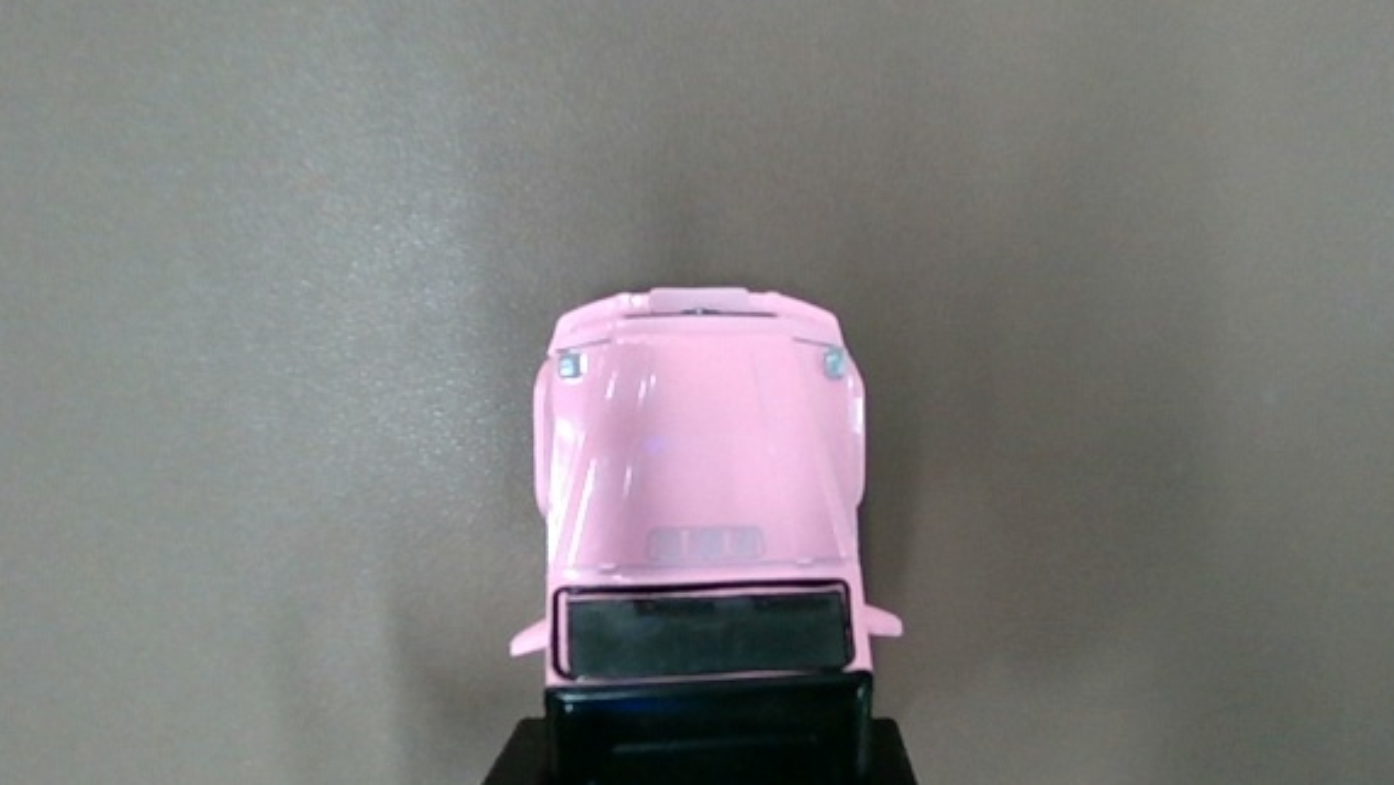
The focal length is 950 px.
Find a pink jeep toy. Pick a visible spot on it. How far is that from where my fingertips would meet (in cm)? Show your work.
Where the fingertips would meet: pixel (706, 765), depth ≈ 16.4 cm
Pink jeep toy: pixel (700, 410), depth ≈ 13.9 cm
Forward = object depth - fingertip depth = 13.9 - 16.4 = -2.5 cm
Right of the fingertips ≈ 0.1 cm
Down from the fingertips ≈ -6.2 cm
Distance = √(forward² + right² + down²) = √((-2.5)² + 0.1² + (-6.2)²) = 6.7 cm
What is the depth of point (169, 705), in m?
0.163
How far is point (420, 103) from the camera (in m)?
0.158
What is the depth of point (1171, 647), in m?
0.183
